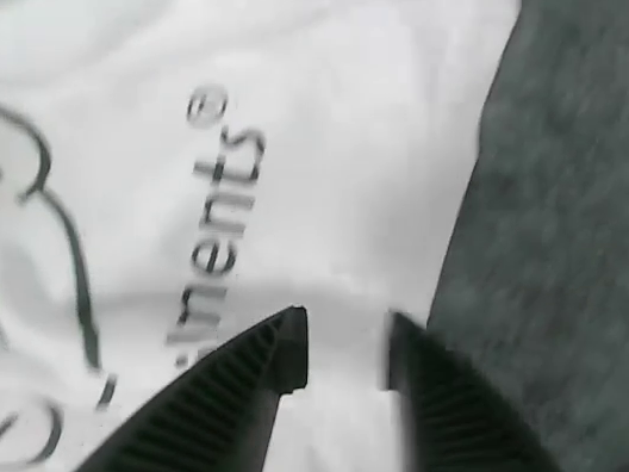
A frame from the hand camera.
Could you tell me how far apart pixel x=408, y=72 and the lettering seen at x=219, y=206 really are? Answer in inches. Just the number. 3
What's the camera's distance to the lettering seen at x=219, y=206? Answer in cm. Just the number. 17
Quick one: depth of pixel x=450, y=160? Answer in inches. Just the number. 7
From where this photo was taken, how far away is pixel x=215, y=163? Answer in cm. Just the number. 17
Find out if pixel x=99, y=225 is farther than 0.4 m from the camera No
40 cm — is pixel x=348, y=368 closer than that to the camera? Yes
